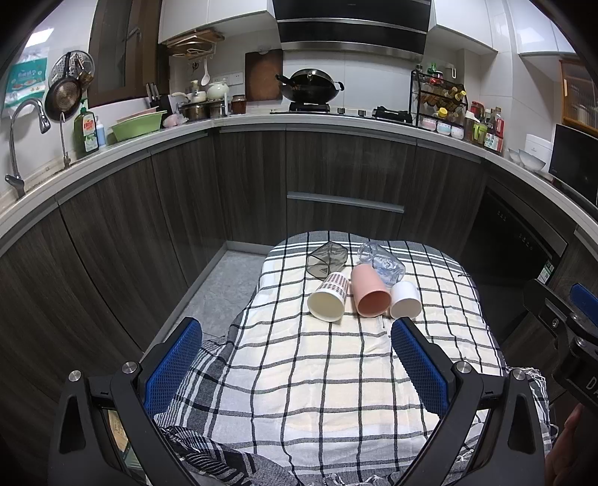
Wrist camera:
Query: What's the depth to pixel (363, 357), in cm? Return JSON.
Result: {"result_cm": 37.0}
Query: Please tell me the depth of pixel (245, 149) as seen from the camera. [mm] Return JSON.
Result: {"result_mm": 1033}
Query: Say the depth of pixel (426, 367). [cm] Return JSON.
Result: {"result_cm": 7.1}
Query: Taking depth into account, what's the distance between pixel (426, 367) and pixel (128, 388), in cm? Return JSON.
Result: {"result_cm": 10.9}
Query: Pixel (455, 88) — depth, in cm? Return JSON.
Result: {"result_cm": 79.9}
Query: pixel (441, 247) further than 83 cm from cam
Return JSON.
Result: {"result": true}
